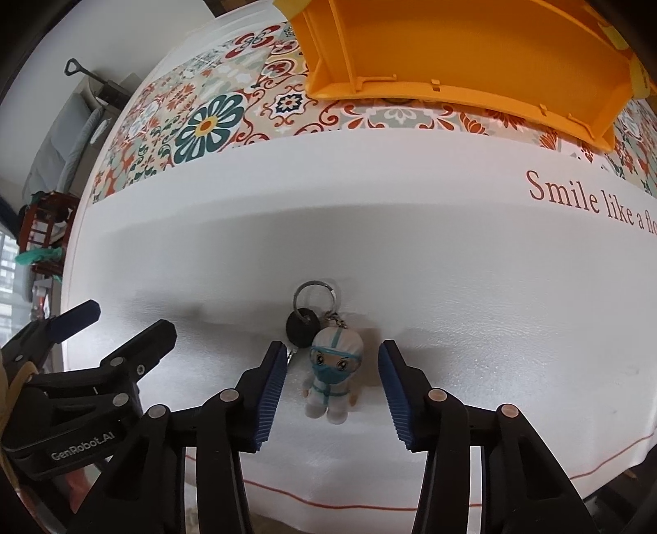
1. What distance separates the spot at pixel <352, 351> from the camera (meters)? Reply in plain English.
From the lens, the spot at pixel <352, 351> is about 0.114 metres away.
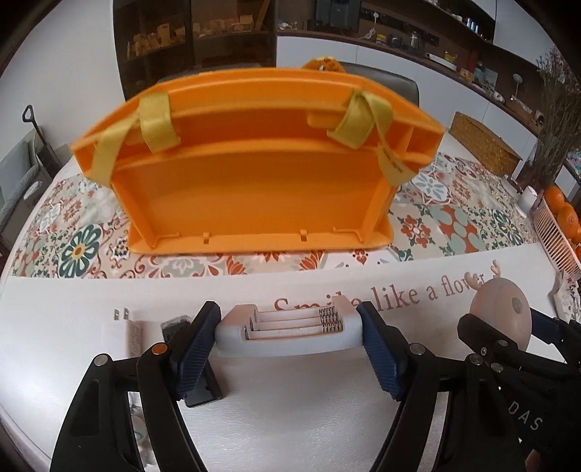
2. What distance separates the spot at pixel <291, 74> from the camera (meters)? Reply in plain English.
From the lens, the spot at pixel <291, 74> is about 0.219 metres away.
